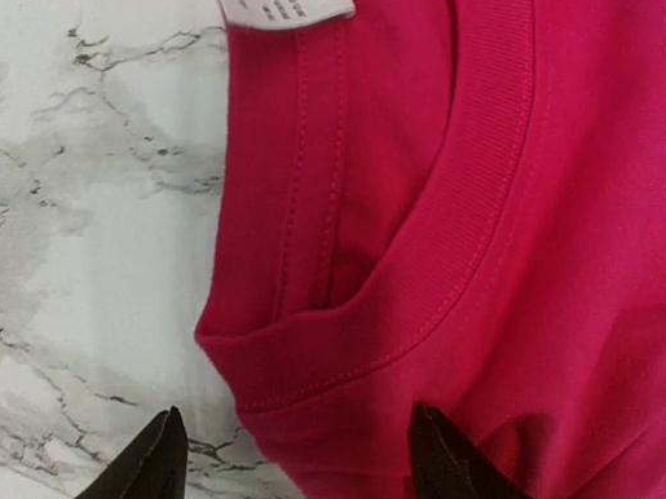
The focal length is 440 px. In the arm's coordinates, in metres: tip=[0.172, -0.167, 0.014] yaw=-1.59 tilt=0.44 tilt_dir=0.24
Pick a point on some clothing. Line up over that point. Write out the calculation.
Clothing: pixel (461, 230)
Where the gripper would land: (299, 433)
Error right in the picture: about 0.035 m
Error up in the picture: about 0.048 m
Picture right, in the arm's axes = (cos(yaw), sin(yaw)) = (cos(-1.59), sin(-1.59)) = (-0.019, -1.000)
Picture up, in the arm's axes = (-sin(yaw), cos(yaw)) = (1.000, -0.019)
Move = error right * picture right + error up * picture up = 0.035 * (-0.019, -1.000) + 0.048 * (1.000, -0.019) = (0.047, -0.036) m
Target = tip + move = (0.172, -0.167) + (0.047, -0.036) = (0.219, -0.203) m
Distance to move = sqrt(0.047^2 + (-0.036)^2) = 0.059 m
Lined up before moving (within 0.02 m)? 0.059 >= 0.02, so no
